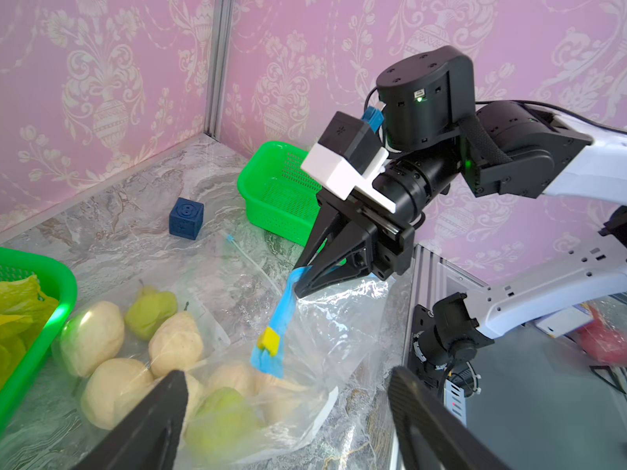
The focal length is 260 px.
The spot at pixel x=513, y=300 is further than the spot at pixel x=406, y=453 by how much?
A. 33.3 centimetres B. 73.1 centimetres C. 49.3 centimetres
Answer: A.
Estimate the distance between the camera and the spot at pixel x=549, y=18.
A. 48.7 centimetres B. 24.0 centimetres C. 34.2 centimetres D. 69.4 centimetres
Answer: A.
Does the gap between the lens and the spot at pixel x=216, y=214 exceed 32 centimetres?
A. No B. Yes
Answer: B.
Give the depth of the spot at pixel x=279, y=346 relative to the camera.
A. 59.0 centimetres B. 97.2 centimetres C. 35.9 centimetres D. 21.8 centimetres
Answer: D.
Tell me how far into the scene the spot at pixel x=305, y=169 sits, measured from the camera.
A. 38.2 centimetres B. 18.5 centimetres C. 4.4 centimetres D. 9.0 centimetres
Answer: B.
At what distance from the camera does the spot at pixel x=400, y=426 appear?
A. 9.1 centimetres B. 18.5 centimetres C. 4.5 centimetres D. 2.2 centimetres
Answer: A.
